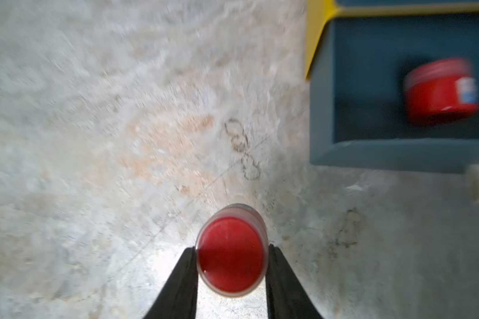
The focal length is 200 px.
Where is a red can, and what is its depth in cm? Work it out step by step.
Position in the image: (441, 89)
Endpoints: (435, 61), (445, 122)
Apparent span = √((445 - 435)² + (122 - 61)²) = 62 px
Actual span ≈ 4.0 cm
Depth = focal length × actual span / apparent span = 200 × 4.0 / 62 = 12.9 cm
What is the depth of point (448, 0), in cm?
9.5
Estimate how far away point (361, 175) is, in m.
0.160
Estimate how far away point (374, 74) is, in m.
0.174
